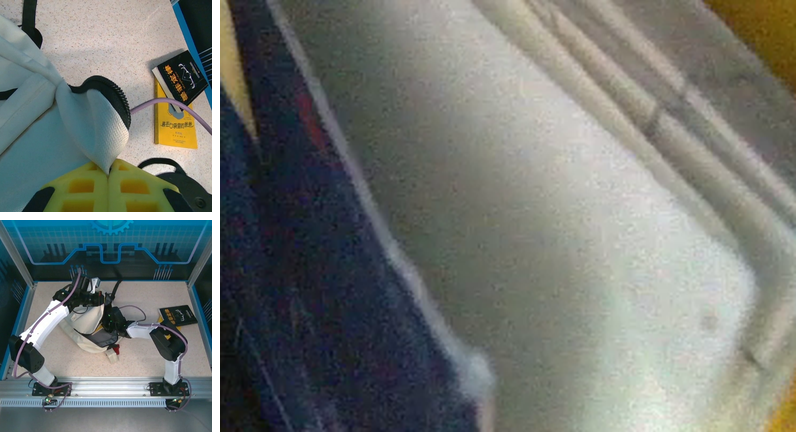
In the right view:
**Question:** Not the pixel distance, the real one: how far is pixel 777,225 from the thick book at 526,270, in cm?
**Answer:** 2.5 cm

**Question:** Where along the depth axis is the thick book at 526,270, counting from the camera, in cm?
**Answer:** 8.2 cm

**Question:** How far off is pixel 558,345 from whoever took this picture, in cm?
**Answer:** 8.1 cm

**Question:** Distance between pixel 558,345 and pixel 522,217 please
[cm]
**Answer:** 1.3 cm

**Question:** What's the distance to pixel 741,390 from the camera position, in cm?
**Answer:** 7.0 cm

**Question:** Pixel 741,390 from pixel 609,399, distance, in cm?
**Answer:** 1.3 cm

**Question:** Distance of pixel 777,225 from the lens, in cm?
**Answer:** 6.5 cm

